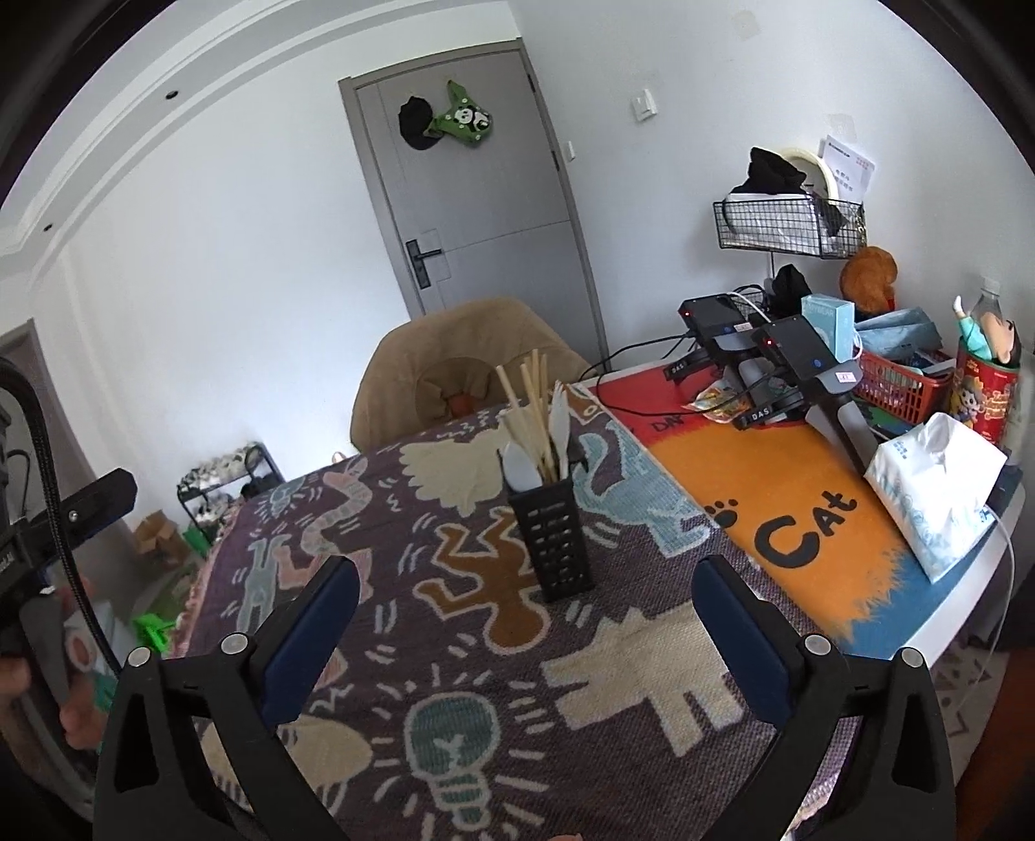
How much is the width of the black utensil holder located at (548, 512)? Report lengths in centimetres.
Around 4.3 centimetres, I'd say.
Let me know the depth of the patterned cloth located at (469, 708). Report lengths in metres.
Approximately 0.253 metres.
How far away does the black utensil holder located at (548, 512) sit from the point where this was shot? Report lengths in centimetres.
27.9 centimetres, roughly.
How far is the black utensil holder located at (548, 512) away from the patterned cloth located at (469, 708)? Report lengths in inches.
6.5 inches or so.
